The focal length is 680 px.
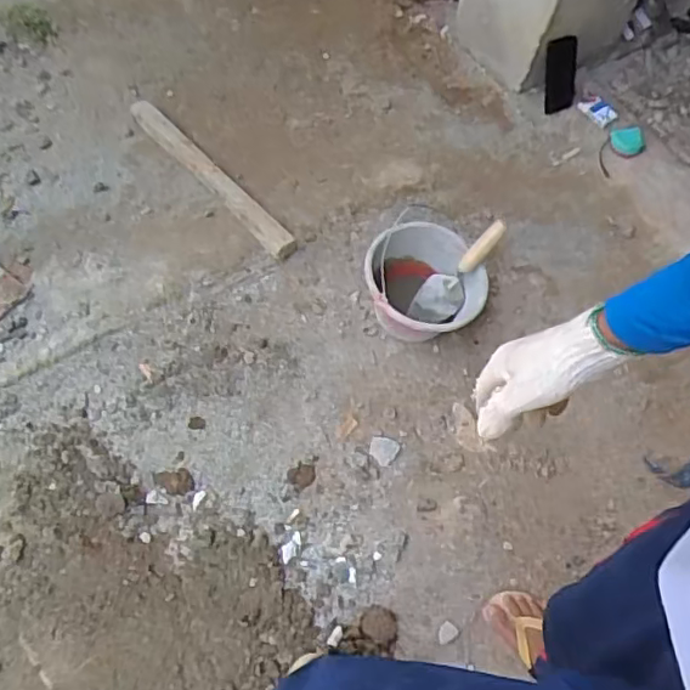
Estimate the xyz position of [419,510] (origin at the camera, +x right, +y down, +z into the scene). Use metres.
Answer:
(0.139, 0.309, 1.264)

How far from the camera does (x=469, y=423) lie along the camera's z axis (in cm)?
135.1

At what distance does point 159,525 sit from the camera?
1.220 m

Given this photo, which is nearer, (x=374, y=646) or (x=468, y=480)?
(x=374, y=646)

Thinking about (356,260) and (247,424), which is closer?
(247,424)

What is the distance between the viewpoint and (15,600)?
3.705ft

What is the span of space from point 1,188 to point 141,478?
79.9 cm

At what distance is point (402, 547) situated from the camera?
1.233 metres

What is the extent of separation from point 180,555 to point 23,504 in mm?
293

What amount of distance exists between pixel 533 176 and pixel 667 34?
75.2 centimetres

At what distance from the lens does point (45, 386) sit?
1.331 m

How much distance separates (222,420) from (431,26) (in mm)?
1301

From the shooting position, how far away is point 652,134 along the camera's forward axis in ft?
5.782

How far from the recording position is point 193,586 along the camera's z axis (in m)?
1.174

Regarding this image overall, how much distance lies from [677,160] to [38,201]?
1.582 metres

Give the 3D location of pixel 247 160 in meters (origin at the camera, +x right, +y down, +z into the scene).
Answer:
(-0.234, -0.440, 1.619)

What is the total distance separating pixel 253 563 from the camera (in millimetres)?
1198

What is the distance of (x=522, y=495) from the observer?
1.296 meters

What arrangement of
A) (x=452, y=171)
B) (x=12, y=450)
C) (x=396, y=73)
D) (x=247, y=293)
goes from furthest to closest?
(x=396, y=73) → (x=452, y=171) → (x=247, y=293) → (x=12, y=450)

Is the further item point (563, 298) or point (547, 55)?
point (547, 55)

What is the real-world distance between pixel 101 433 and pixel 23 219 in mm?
566

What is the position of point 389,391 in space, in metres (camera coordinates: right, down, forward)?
(0.091, 0.096, 1.395)

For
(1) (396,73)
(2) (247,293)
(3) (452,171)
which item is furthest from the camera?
(1) (396,73)
